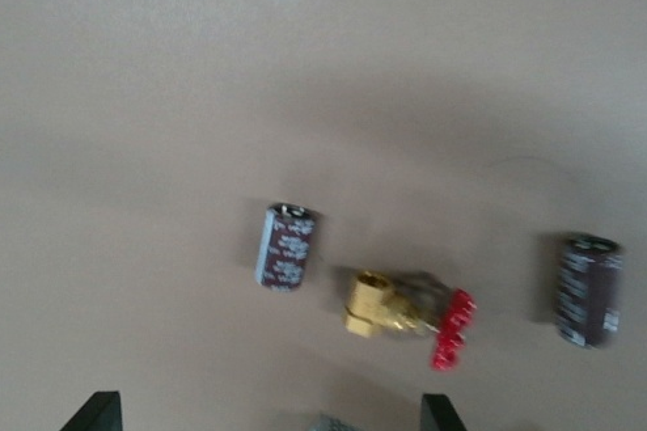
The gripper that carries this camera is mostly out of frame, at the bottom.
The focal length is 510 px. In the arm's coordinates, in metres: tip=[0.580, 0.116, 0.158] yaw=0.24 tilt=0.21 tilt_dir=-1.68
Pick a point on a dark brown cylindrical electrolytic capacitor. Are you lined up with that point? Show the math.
Dark brown cylindrical electrolytic capacitor: at (591, 260)
Where the gripper would land: (302, 264)
Error right in the image ≈ 0.165 m
Error up in the image ≈ 0.005 m
Image right, in the arm's axes = (cos(yaw), sin(yaw)) = (cos(0.24), sin(0.24)) = (0.971, 0.238)
Image up, in the arm's axes = (-sin(yaw), cos(yaw)) = (-0.238, 0.971)
Move = error right × image right + error up × image up = 0.165 × (0.971, 0.238) + 0.005 × (-0.238, 0.971) = (0.159, 0.044) m
New position = tip + move = (0.580, 0.116) + (0.159, 0.044) = (0.739, 0.160) m
Length of the move = √(0.159² + 0.044²) = 0.165 m
Lined up (within 0.02 m)? 0.165 ≥ 0.02, so no
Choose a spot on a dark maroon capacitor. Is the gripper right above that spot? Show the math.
Dark maroon capacitor: at (288, 224)
Where the gripper would land: (302, 264)
Error right in the image ≈ -0.008 m
Error up in the image ≈ 0.026 m
Image right, in the arm's axes = (cos(yaw), sin(yaw)) = (cos(0.24), sin(0.24)) = (0.971, 0.238)
Image up, in the arm's axes = (-sin(yaw), cos(yaw)) = (-0.238, 0.971)
Move = error right × image right + error up × image up = -0.008 × (0.971, 0.238) + 0.026 × (-0.238, 0.971) = (-0.014, 0.023) m
New position = tip + move = (0.580, 0.116) + (-0.014, 0.023) = (0.566, 0.139) m
Length of the move = √((-0.014)² + 0.023²) = 0.027 m
Lined up (within 0.02 m)? 0.027 ≥ 0.02, so no
